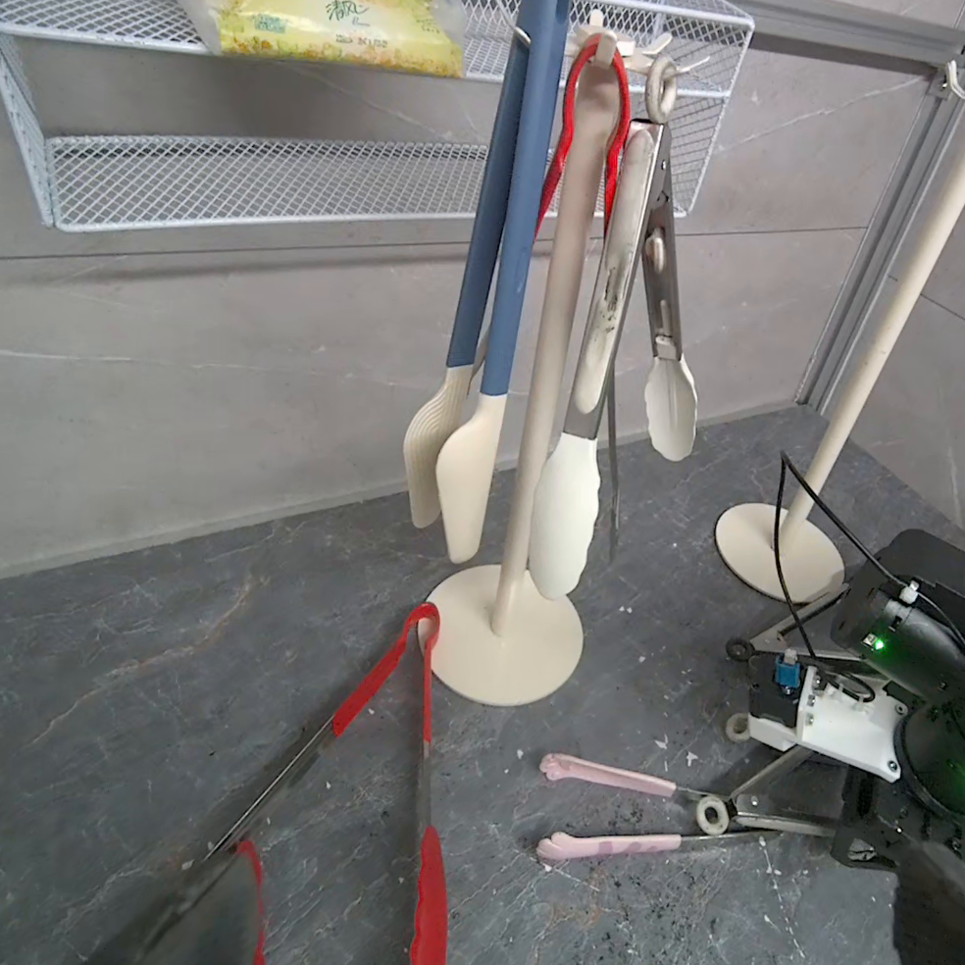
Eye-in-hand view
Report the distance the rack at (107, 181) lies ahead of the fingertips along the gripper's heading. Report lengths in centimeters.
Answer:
34.7 centimeters
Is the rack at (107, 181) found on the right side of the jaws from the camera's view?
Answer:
nope
